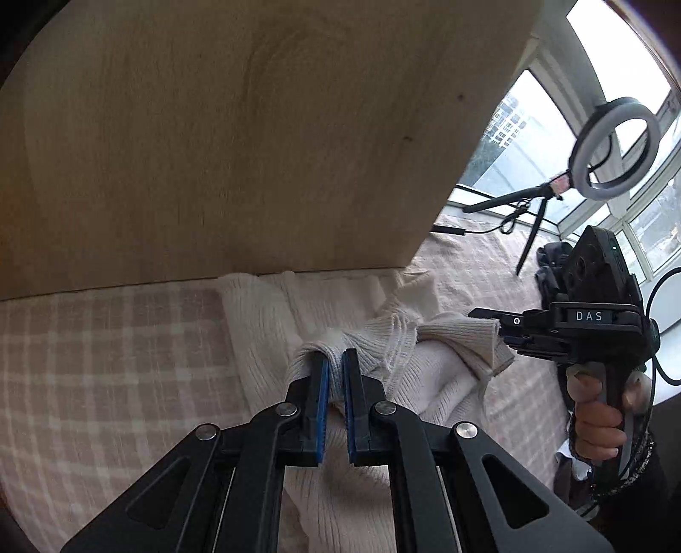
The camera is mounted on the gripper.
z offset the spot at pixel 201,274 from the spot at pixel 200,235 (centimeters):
3.2
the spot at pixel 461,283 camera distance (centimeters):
32.7
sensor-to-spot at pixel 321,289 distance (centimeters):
24.0
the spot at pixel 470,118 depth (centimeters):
14.9
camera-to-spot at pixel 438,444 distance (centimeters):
6.4
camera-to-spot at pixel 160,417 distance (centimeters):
14.2
